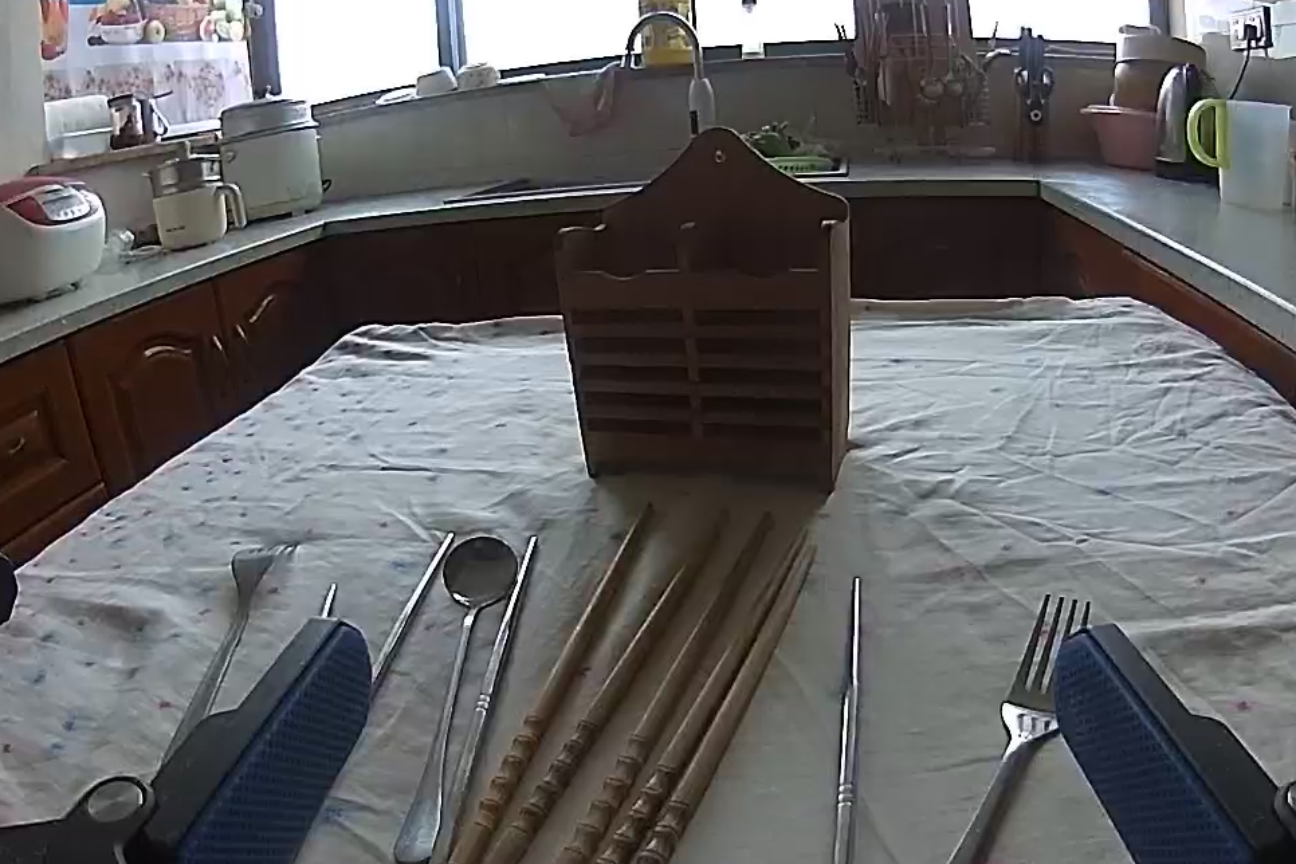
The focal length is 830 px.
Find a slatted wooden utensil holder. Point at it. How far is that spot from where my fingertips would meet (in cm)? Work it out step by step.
Where the fingertips would meet: at (714, 615), depth ≈ 12.9 cm
Slatted wooden utensil holder: at (707, 317), depth ≈ 42.1 cm
Forward = object depth - fingertip depth = 42.1 - 12.9 = 29.2 cm
Right of the fingertips ≈ -0.1 cm
Down from the fingertips ≈ -7.2 cm
Distance = √(forward² + right² + down²) = √(29.2² + (-0.1)² + (-7.2)²) = 30.1 cm
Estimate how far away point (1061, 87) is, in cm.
170.1
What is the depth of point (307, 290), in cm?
157.2
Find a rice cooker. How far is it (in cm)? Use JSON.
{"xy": [30, 238], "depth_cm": 101.9}
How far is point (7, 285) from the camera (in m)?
1.036
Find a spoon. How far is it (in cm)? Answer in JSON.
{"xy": [476, 570], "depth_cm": 36.0}
